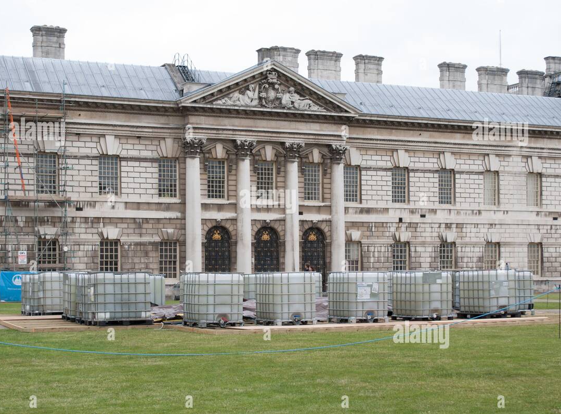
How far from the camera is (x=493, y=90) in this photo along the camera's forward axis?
67.8 m

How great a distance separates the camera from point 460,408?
14250 mm

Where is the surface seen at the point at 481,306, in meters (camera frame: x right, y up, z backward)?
(7.24, -3.59, -32.73)

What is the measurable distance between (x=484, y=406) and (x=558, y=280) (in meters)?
47.7

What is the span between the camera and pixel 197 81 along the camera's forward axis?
5446 cm

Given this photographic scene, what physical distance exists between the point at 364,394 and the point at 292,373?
2906 millimetres

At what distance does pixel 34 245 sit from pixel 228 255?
10697 millimetres

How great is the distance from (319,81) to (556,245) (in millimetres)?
19168

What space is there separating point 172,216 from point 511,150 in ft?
75.5

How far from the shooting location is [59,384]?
16667 millimetres

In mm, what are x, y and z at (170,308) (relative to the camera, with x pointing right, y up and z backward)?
(-4072, -3763, -33601)

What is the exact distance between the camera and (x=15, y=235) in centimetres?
4639

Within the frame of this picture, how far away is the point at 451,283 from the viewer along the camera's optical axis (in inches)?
1264

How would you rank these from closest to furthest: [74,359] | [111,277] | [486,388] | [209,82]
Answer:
[486,388] < [74,359] < [111,277] < [209,82]

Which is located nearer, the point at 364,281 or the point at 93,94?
the point at 364,281

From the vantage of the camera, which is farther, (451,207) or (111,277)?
(451,207)

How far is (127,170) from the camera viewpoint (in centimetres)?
4900

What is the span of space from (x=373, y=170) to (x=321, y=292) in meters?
9.26

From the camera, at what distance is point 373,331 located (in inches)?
1120

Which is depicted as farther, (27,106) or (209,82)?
(209,82)

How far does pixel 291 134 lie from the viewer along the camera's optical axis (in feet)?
170

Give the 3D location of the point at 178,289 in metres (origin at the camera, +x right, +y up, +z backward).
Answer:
(-5.45, -4.42, -48.42)

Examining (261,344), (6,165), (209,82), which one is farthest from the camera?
(209,82)
